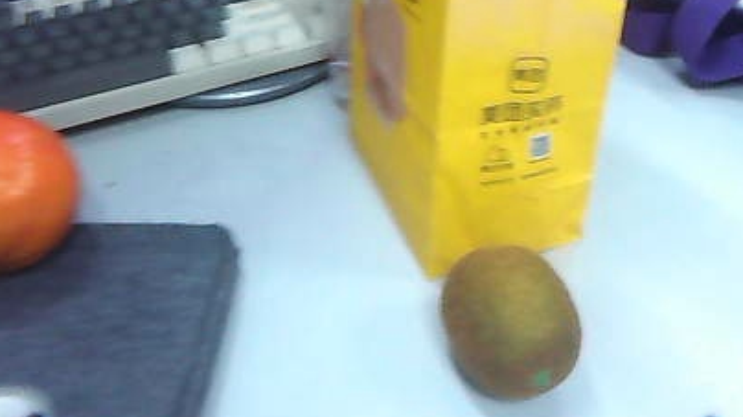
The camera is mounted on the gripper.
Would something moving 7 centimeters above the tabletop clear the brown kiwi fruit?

Yes.

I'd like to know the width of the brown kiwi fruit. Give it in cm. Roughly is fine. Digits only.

6

